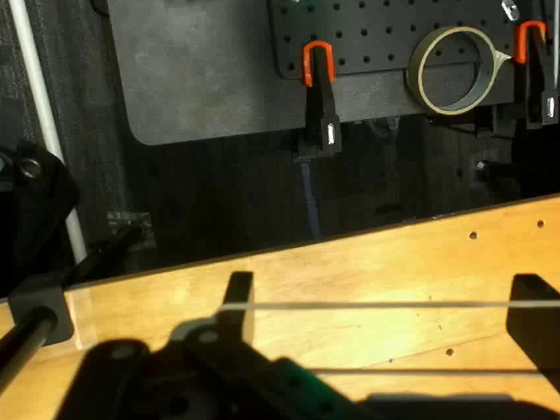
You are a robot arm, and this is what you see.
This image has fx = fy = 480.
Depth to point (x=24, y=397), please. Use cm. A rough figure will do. 47 cm
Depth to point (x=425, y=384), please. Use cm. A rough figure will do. 53 cm
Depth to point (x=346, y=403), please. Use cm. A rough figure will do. 8 cm
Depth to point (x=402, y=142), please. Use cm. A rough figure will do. 146 cm
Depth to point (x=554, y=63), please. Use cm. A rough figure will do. 53 cm
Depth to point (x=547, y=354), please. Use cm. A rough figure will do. 13 cm
